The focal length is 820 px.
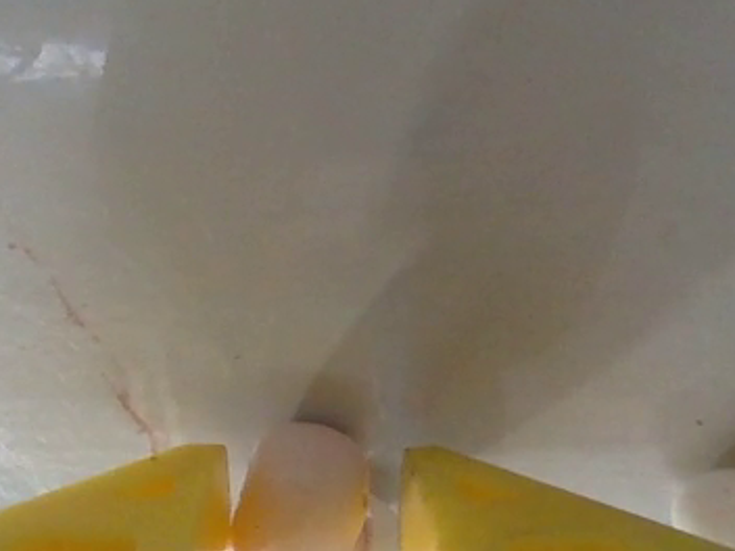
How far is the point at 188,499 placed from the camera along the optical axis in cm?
7.7

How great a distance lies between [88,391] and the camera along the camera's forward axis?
0.096 m

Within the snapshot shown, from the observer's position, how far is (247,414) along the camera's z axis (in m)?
0.097

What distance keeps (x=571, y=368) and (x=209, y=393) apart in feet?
0.132

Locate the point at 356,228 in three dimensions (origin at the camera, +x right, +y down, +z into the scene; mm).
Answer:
(-1, -5, 78)

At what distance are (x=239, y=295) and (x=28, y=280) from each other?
2.2cm

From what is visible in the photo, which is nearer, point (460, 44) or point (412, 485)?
point (460, 44)

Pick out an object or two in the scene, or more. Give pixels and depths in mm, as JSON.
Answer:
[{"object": "pink earbud", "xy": [303, 506], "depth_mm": 87}]

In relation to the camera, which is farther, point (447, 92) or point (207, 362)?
point (207, 362)

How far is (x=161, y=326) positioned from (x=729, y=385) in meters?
0.060

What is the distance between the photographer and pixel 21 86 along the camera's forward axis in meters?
0.068

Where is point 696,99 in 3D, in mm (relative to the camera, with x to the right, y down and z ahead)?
(27, -14, 67)

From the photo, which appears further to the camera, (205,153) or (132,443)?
(132,443)

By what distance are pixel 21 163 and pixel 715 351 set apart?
2.80 inches

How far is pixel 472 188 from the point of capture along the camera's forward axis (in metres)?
0.074

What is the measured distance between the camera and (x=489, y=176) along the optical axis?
73 millimetres

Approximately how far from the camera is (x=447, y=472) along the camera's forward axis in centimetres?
8.5

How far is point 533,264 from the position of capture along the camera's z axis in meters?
0.080
